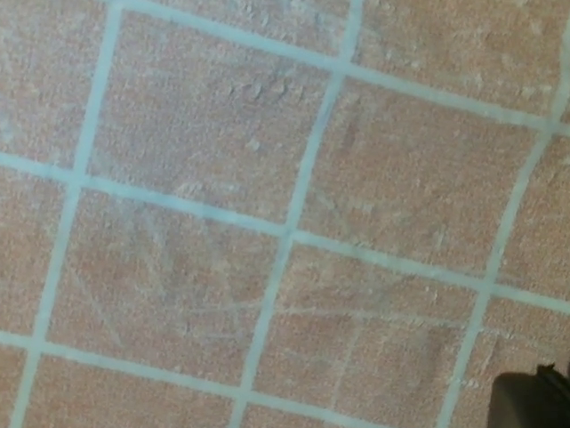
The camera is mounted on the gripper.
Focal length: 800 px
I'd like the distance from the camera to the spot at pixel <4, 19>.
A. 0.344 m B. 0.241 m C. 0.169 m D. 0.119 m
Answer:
C.
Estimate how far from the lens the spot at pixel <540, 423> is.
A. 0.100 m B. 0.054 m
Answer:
A.
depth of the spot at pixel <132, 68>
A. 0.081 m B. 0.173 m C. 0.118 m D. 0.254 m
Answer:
B.
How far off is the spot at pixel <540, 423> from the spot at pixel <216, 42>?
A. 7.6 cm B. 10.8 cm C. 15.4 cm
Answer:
B.
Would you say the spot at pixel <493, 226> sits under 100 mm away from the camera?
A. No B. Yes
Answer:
A.
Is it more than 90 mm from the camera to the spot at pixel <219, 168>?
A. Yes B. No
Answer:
A.
